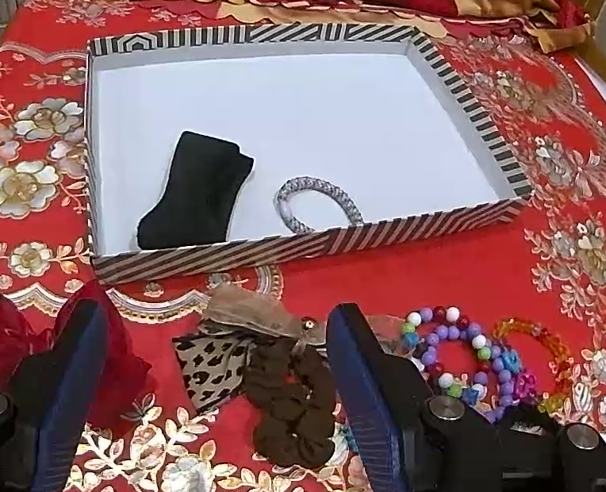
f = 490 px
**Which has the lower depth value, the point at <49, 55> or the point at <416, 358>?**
The point at <416, 358>.

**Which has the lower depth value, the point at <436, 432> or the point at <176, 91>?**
The point at <436, 432>.

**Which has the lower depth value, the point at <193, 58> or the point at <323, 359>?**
The point at <323, 359>.

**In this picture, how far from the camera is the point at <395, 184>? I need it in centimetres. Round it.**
~38 cm.

